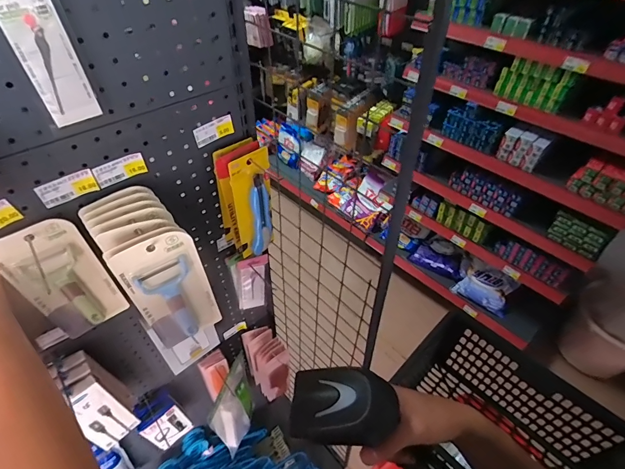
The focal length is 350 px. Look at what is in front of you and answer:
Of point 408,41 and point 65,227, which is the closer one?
point 65,227

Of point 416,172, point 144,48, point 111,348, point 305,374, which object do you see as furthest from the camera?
point 416,172

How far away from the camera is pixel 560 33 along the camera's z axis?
39.90 inches

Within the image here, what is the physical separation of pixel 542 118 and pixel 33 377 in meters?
1.33

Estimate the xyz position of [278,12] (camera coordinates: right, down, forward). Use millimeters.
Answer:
(-203, -1305, 2066)

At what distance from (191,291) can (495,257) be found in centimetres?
131.7

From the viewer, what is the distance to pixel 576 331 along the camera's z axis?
1.40 metres

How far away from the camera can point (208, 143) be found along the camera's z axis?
51.7 cm

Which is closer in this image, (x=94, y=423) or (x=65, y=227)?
(x=65, y=227)

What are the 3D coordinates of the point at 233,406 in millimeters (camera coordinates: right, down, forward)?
(-191, 413, 847)

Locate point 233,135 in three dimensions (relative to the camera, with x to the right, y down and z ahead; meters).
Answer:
(-0.121, -0.152, 0.540)

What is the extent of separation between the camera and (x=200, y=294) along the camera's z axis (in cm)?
49.1

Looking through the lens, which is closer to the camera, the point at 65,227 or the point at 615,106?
the point at 65,227

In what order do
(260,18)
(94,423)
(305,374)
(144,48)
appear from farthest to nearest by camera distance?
(260,18)
(94,423)
(144,48)
(305,374)

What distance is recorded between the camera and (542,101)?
108.7cm

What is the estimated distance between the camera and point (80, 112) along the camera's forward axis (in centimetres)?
36.8

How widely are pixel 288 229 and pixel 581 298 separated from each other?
123.1 centimetres

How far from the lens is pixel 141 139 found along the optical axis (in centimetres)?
44.7

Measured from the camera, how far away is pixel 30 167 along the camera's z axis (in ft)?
1.26

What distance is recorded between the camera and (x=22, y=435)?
25.9cm

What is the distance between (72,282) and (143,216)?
0.14 metres

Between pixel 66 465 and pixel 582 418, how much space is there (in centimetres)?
101.5

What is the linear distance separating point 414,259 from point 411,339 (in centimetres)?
39.5
